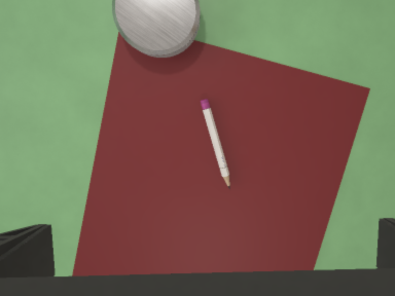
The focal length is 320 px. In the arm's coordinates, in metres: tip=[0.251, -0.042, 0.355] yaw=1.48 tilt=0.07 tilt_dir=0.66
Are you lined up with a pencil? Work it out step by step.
Pencil: at (215, 140)
Going straight down, the gripper lands at: (207, 135)
Error right in the picture: about 0.008 m
Error up in the picture: about -0.004 m
Picture right, in the arm's axes = (cos(yaw), sin(yaw)) = (cos(1.48), sin(1.48)) = (0.091, 0.996)
Picture up, in the arm's axes = (-sin(yaw), cos(yaw)) = (-0.996, 0.091)
Move = error right * picture right + error up * picture up = 0.008 * (0.091, 0.996) + (-0.004) * (-0.996, 0.091) = (0.005, 0.008) m
Goal = tip + move = (0.251, -0.042) + (0.005, 0.008) = (0.256, -0.034) m
Length of the move = sqrt(0.005^2 + 0.008^2) = 0.009 m
Lined up (within 0.02 m)? 0.009 < 0.02, so yes
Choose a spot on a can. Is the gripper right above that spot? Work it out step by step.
Can: at (156, 10)
Going straight down, the gripper lands at: (207, 135)
Error right in the picture: about -0.049 m
Error up in the picture: about 0.128 m
Picture right, in the arm's axes = (cos(yaw), sin(yaw)) = (cos(1.48), sin(1.48)) = (0.091, 0.996)
Picture up, in the arm's axes = (-sin(yaw), cos(yaw)) = (-0.996, 0.091)
Move = error right * picture right + error up * picture up = -0.049 * (0.091, 0.996) + 0.128 * (-0.996, 0.091) = (-0.132, -0.037) m
Goal = tip + move = (0.251, -0.042) + (-0.132, -0.037) = (0.119, -0.079) m
Length of the move = sqrt((-0.132)^2 + (-0.037)^2) = 0.137 m
Lined up (within 0.02 m)? 0.137 >= 0.02, so no
